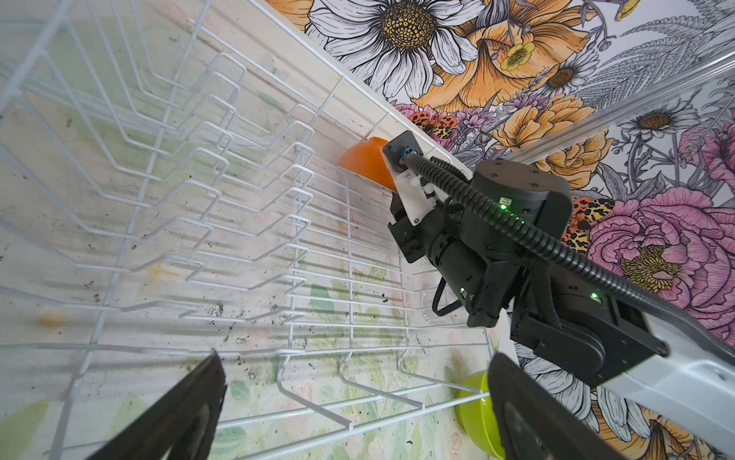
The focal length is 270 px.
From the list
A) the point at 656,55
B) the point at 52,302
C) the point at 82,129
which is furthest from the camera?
the point at 656,55

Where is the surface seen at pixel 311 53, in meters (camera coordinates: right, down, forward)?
(-0.103, -0.299, 0.470)

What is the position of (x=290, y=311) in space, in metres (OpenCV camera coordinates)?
(-0.085, 0.083, 0.297)

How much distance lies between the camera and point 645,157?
67.8 centimetres

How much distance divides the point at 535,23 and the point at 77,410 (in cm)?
78.2

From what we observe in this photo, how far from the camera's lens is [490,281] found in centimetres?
22.9

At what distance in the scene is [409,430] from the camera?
0.380 m

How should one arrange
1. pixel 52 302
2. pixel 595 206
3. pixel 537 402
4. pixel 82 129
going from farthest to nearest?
pixel 595 206
pixel 82 129
pixel 52 302
pixel 537 402

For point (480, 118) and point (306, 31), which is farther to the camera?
point (480, 118)

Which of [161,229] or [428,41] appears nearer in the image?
[161,229]

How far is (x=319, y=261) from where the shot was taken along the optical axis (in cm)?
35.1

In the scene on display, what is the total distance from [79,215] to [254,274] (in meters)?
0.143

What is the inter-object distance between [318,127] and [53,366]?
1.218ft

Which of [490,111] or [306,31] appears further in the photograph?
[490,111]

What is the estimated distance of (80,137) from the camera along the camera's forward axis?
0.692 ft

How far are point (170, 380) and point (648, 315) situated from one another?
0.362 m

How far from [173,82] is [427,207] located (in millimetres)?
300

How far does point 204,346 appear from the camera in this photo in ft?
0.772

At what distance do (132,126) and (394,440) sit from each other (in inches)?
17.30

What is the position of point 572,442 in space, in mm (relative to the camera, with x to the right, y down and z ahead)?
(47, 45, 65)

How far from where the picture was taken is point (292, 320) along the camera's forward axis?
0.298 metres

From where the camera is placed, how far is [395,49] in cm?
53.4

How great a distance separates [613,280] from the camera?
189mm
